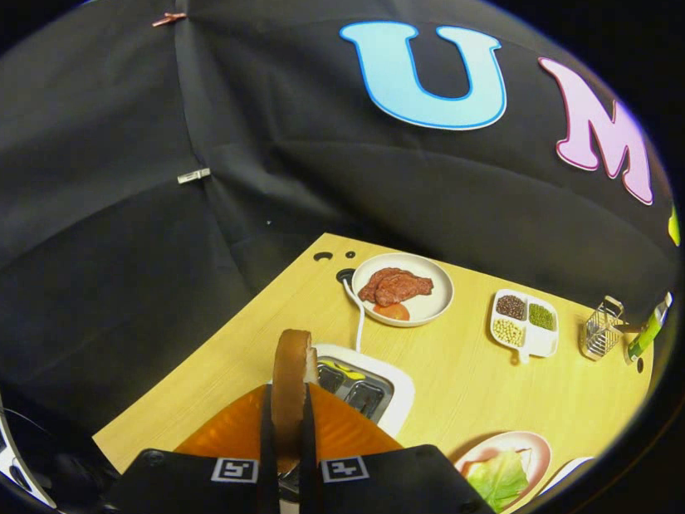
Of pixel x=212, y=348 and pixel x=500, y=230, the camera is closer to pixel x=212, y=348.
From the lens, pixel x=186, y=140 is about 64.1 cm away.
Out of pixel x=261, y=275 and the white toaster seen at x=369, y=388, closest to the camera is the white toaster seen at x=369, y=388.
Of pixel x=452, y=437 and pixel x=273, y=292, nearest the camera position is pixel x=452, y=437.
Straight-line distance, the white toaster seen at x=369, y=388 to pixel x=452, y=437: 21.6 cm.
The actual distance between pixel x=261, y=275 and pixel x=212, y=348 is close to 54.8 cm.
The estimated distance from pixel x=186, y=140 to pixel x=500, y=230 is 87.9 cm.
